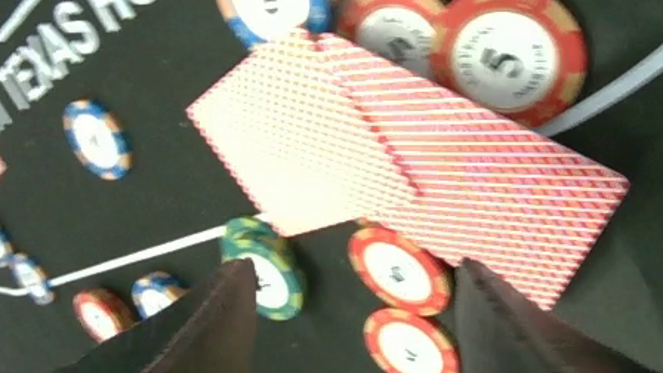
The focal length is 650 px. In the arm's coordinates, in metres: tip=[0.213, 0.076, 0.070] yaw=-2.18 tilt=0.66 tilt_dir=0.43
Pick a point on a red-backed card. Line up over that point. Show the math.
Red-backed card: pixel (520, 200)
Spot straight below the gripper: (457, 210)
Error right in the picture ≈ 0.018 m
Error up in the picture ≈ 0.009 m
Picture right, in the arm's axes = (cos(yaw), sin(yaw)) = (cos(-2.18), sin(-2.18)) = (-0.572, -0.820)
Picture up, in the arm's axes = (-sin(yaw), cos(yaw)) = (0.820, -0.572)
Move = error right · picture right + error up · picture up = 0.018 · (-0.572, -0.820) + 0.009 · (0.820, -0.572) = (-0.003, -0.020) m
Target = tip + move = (0.213, 0.076) + (-0.003, -0.020) = (0.210, 0.056) m
Distance to move = √((-0.003)² + (-0.020)²) = 0.02022 m
Lined up to begin with (within 0.02 m)? 0.02022 ≥ 0.02, so no
